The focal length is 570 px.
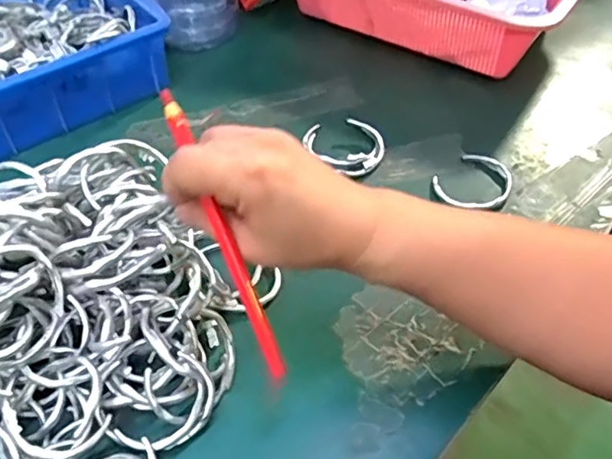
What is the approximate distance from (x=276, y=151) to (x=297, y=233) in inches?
1.71

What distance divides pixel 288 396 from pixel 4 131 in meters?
0.323

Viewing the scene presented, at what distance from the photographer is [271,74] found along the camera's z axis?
56.2 centimetres

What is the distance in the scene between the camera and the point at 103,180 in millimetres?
387

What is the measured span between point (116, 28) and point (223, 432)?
34.8 centimetres

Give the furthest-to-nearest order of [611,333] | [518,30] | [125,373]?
[518,30]
[125,373]
[611,333]

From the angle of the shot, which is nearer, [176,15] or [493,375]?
[493,375]

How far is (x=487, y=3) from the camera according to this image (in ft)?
1.992

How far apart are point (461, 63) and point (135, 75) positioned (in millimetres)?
311

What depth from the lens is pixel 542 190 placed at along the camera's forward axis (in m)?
0.471

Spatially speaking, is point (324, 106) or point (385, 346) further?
point (324, 106)

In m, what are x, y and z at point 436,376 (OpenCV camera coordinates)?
(0.082, 0.092, 0.361)

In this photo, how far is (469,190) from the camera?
1.543ft

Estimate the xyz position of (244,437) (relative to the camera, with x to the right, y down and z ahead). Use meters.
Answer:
(-0.036, 0.122, 0.332)

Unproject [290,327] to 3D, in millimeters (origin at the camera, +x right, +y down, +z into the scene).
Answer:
(-11, 65, 378)

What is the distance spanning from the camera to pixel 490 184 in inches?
18.68

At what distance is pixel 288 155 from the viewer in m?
0.291

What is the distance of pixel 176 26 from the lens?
0.599 m

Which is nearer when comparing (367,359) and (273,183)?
(273,183)

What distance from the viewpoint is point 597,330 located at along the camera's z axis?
0.312m

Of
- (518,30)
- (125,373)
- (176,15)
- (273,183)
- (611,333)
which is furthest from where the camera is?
(176,15)

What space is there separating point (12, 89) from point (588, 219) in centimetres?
46.8

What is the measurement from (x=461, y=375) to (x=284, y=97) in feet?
1.025
